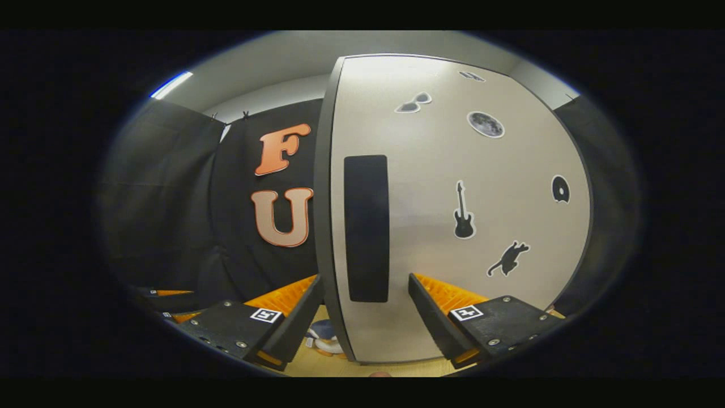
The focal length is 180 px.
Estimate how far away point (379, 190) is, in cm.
13.8
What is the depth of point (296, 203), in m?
0.397
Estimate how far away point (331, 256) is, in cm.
13.8
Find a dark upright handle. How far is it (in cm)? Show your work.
Location: (367, 226)
Opposite edges: (345, 228), (389, 228)
Apparent span = 389 − 345 = 44 px
Real span ≈ 3.4 cm
Distance from the camera = focal length × real span / apparent span = 180 × 3.4 / 44 = 13.9 cm
